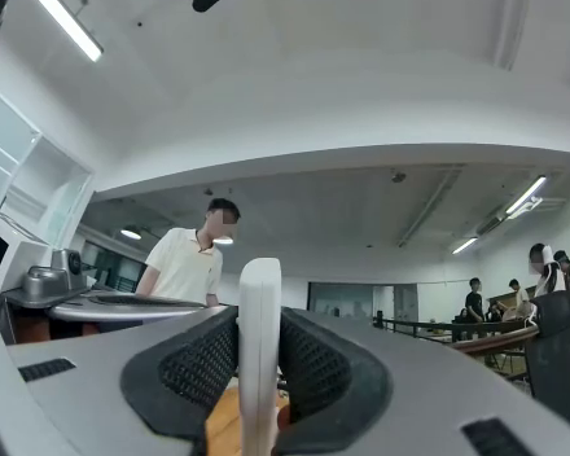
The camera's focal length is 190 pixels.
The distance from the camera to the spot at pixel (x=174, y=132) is 6.5 feet.
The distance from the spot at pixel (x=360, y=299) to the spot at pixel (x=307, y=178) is 11.0 feet.
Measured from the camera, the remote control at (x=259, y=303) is 0.3 feet away.
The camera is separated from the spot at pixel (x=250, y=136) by 5.1 feet.
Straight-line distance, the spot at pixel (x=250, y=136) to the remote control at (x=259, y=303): 5.6 feet.
